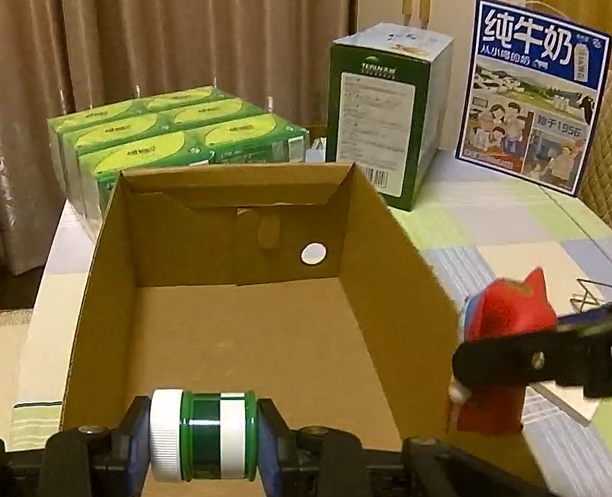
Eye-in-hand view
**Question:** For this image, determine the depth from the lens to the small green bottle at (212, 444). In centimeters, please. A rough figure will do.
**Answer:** 13cm

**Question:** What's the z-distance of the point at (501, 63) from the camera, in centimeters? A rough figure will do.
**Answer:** 71cm

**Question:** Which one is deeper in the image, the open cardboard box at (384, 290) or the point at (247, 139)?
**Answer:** the point at (247, 139)

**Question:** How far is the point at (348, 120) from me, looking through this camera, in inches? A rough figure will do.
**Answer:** 24in

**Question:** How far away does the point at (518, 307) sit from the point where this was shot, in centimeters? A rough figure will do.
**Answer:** 18cm

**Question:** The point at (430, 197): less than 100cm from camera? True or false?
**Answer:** true

